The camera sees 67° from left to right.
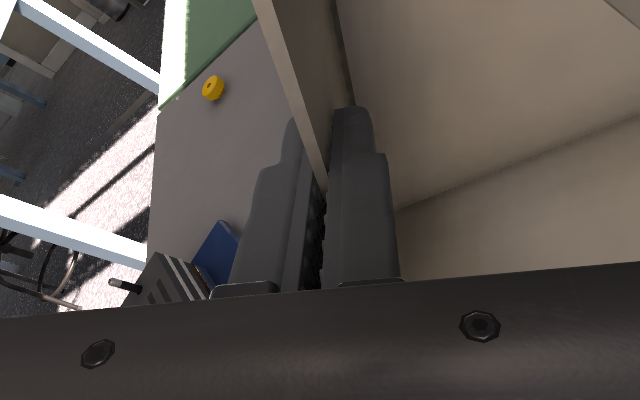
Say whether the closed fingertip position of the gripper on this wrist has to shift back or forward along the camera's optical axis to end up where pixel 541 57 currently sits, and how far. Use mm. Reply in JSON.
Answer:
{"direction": "forward", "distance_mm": 44}

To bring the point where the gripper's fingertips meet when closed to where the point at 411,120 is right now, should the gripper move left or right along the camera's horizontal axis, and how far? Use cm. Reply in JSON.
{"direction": "right", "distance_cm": 3.9}

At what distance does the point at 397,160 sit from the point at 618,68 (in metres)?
0.105

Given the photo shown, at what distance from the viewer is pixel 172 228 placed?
488 millimetres

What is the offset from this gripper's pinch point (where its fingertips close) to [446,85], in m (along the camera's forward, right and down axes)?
(0.057, 0.051, -0.030)

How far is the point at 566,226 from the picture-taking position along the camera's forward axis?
23.0 centimetres

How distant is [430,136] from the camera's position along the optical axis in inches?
9.40

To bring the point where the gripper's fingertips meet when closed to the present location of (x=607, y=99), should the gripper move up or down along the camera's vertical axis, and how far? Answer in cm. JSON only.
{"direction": "up", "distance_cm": 2.6}

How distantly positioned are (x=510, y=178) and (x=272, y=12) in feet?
0.698

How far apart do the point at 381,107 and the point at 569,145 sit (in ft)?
0.334

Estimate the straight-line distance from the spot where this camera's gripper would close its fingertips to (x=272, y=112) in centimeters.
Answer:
30.5

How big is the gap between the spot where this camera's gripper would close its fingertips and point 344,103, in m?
0.048

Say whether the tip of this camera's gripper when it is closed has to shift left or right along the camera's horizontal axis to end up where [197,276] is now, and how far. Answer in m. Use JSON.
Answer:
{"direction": "left", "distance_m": 0.098}

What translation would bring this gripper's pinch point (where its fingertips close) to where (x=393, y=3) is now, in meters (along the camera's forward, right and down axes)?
(0.021, 0.022, -0.050)

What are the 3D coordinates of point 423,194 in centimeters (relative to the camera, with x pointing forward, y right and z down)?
(28.6, 6.1, -0.3)

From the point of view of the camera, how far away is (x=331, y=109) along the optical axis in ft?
0.471

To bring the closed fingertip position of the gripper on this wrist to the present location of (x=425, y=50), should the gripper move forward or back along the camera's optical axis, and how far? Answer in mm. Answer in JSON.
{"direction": "forward", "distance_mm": 40}

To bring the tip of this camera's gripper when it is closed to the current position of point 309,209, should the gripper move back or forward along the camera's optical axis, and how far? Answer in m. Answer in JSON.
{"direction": "back", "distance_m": 0.043}

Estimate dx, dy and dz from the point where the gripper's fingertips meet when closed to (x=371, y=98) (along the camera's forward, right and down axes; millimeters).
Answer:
(63, 19, -25)

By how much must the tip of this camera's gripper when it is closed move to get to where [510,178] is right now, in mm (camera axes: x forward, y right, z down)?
(107, 98, 8)
